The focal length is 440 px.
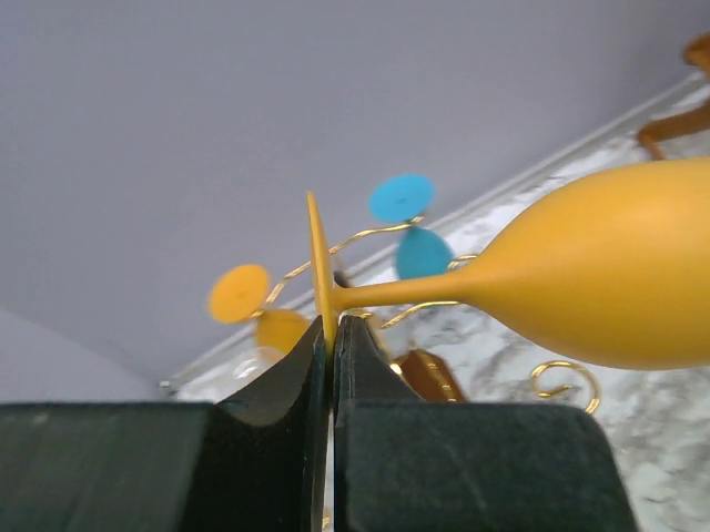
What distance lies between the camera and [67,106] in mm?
445

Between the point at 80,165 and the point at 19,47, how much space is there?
0.127 metres

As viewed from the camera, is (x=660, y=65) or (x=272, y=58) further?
(x=660, y=65)

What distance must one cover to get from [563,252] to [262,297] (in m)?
0.369

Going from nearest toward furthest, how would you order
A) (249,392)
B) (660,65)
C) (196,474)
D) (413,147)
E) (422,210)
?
(196,474) → (249,392) → (422,210) → (413,147) → (660,65)

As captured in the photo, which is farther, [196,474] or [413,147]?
[413,147]

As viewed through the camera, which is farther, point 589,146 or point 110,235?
point 589,146

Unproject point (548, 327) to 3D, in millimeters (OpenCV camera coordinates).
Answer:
(62, 18, 141)

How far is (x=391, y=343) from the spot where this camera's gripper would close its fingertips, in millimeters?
539

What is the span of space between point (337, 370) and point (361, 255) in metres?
0.680

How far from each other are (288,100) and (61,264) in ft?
1.192

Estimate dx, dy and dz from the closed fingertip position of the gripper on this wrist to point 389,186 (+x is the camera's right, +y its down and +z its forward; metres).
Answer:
(0.042, -0.115, 0.346)

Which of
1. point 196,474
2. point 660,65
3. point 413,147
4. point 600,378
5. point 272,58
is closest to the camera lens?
point 196,474

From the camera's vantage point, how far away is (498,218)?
0.746 meters

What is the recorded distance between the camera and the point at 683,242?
0.390 feet

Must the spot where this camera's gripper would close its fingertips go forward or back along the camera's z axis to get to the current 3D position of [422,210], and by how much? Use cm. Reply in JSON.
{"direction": "forward", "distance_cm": 31.0}

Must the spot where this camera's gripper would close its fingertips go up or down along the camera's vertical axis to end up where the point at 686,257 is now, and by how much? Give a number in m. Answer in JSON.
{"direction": "up", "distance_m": 0.022}

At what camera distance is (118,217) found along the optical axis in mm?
550

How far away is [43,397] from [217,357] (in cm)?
27.5

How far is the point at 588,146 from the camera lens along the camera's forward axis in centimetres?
77.5

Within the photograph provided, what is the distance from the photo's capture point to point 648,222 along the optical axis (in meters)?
0.123

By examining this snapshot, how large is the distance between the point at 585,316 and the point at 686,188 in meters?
0.046

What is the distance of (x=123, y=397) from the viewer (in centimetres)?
68.3

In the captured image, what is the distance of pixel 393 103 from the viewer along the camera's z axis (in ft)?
1.950

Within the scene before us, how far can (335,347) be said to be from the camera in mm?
115

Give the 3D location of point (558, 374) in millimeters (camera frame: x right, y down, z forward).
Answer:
(265, 136, 574)

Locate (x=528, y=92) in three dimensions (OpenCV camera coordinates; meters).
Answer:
(0.263, -0.278, 0.670)
